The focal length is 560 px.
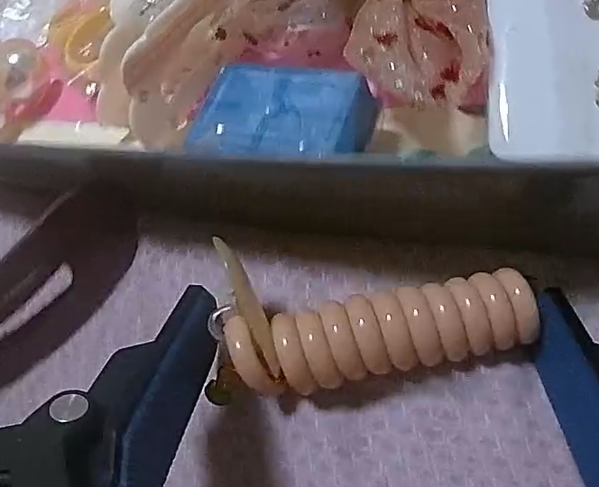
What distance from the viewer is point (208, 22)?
14.9 cm

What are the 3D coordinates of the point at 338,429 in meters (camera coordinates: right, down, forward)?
(0.008, 0.041, 0.116)

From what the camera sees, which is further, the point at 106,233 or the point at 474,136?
the point at 106,233

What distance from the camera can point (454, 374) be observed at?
4.44 inches

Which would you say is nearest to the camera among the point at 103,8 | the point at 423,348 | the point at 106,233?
the point at 423,348

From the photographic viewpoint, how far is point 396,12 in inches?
5.16

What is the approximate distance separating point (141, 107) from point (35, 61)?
8.5 centimetres

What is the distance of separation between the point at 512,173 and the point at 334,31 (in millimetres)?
71

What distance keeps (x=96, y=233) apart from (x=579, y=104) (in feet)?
0.457

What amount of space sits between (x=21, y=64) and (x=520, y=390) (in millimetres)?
212

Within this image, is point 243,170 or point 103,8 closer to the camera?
point 243,170

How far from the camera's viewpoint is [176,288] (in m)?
0.146

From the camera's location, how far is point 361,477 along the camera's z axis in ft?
0.361

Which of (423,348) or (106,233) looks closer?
(423,348)

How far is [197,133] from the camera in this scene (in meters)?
0.136

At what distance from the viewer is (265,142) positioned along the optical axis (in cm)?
12.7

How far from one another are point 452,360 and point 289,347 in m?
0.032

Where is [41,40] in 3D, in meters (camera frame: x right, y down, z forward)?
(-0.119, -0.086, 0.219)

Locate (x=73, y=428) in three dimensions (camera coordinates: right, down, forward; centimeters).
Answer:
(-3.5, 2.9, 7.7)

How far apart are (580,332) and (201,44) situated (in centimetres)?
12.5

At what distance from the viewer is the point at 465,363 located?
0.371 ft

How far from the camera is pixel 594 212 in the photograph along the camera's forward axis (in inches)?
3.79

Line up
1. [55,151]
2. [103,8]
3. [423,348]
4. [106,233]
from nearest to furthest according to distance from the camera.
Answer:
[423,348]
[55,151]
[106,233]
[103,8]
